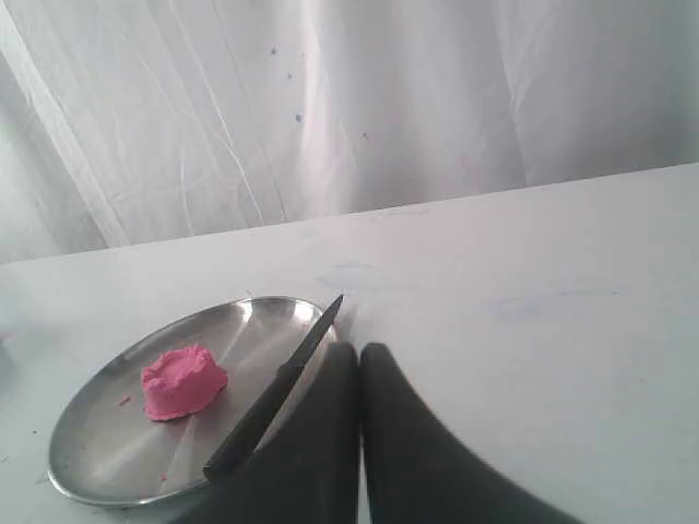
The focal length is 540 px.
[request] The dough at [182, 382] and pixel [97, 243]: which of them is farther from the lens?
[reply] Pixel [97, 243].
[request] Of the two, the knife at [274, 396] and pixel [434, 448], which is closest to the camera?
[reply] Pixel [434, 448].
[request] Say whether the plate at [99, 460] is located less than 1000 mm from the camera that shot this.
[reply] Yes.
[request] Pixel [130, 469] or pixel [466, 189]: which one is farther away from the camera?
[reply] Pixel [466, 189].
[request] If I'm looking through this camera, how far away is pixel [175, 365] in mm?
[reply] About 485 mm.
